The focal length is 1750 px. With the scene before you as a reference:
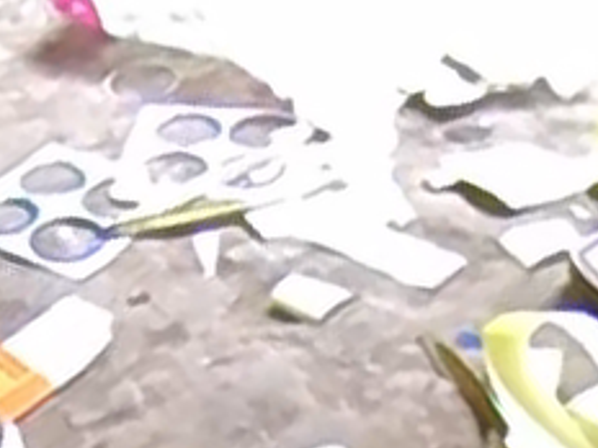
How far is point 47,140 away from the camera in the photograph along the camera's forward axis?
1.416 metres

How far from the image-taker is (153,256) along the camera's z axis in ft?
4.211

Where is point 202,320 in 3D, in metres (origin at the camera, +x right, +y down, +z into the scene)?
(-0.067, 0.067, 1.214)

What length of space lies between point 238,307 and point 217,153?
194 mm

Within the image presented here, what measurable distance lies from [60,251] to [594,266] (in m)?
0.396

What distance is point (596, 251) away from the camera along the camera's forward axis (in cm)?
121.1

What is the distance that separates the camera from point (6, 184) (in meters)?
1.373

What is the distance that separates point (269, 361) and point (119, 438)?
11.4 cm

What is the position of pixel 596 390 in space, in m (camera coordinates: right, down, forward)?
(0.189, 0.106, 1.102)

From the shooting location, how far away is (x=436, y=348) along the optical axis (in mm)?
1165

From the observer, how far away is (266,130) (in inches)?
55.03

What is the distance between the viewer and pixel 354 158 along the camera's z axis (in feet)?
4.489

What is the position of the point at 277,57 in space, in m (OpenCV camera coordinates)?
(-0.018, -0.141, 1.488)

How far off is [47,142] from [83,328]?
9.63 inches

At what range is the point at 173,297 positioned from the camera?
48.63 inches

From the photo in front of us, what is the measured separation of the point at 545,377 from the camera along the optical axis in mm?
1119
